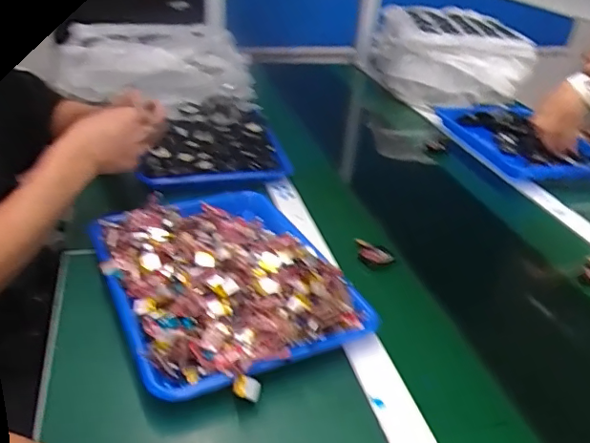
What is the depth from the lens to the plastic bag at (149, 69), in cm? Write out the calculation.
Edges: (56, 62), (253, 78)
Actual size parallel to the image plane ≈ 43.9 cm
Size in the image = √((253 - 56)² + (78 - 62)²) = 198 px
Focal length ≈ 540 px
Distance from the camera = focal length × actual size / size in the image = 540 × 43.9 / 198 = 119.7 cm
